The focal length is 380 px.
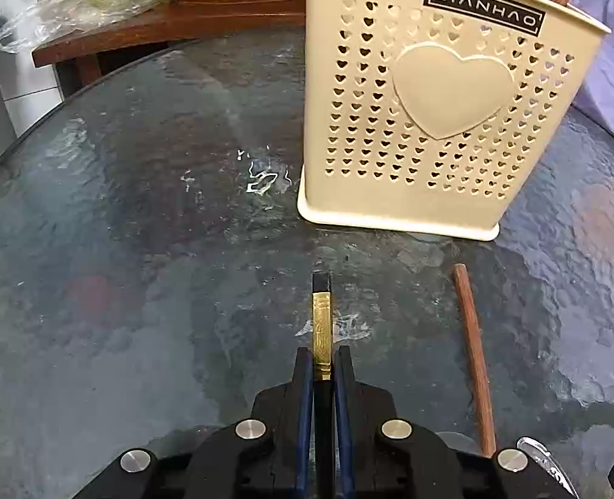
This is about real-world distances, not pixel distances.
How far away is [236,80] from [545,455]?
401mm

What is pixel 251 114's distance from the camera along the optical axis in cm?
30.9

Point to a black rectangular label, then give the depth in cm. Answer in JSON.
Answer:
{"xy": [483, 5], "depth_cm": 11.4}

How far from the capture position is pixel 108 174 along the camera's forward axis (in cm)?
25.4

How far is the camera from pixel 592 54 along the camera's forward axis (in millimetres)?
116

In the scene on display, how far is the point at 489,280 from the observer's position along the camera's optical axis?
0.206 metres

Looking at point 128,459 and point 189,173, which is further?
point 189,173

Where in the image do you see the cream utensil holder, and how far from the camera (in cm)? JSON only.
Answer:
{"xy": [442, 94], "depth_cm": 15.0}

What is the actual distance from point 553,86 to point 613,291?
168mm

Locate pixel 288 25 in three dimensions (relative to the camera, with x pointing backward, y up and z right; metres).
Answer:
(-0.481, 0.329, -0.031)

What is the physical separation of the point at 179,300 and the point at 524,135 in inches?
7.87

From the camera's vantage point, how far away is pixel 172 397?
0.157 meters

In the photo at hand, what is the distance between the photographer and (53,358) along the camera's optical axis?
161mm

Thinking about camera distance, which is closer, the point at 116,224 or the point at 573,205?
the point at 116,224

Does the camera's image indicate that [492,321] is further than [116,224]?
No

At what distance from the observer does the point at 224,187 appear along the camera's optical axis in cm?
24.7

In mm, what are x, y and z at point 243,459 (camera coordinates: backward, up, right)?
(-70, -45, -14)

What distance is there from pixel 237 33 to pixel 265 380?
0.470m

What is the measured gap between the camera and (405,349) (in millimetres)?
177
